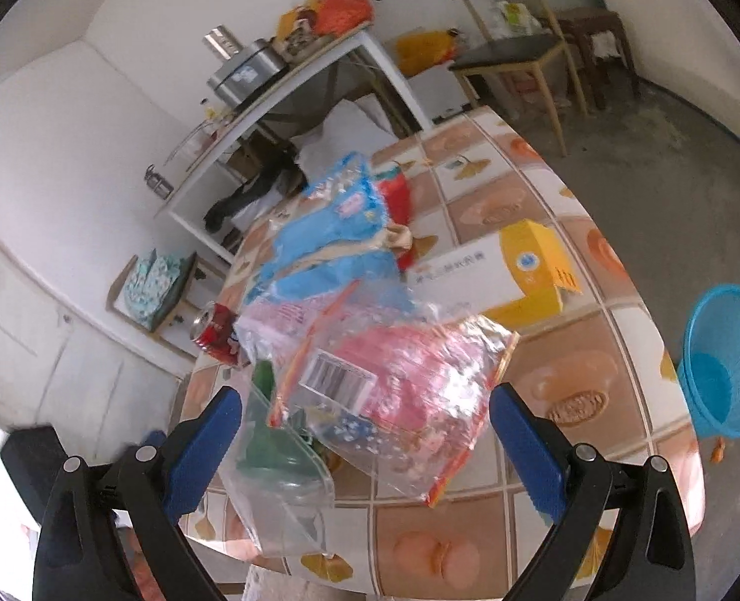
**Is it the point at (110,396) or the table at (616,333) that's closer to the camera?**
the table at (616,333)

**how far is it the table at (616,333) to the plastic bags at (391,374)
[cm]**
around 15.6cm

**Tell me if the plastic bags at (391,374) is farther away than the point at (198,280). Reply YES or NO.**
NO

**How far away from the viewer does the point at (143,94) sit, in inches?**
around 61.9in

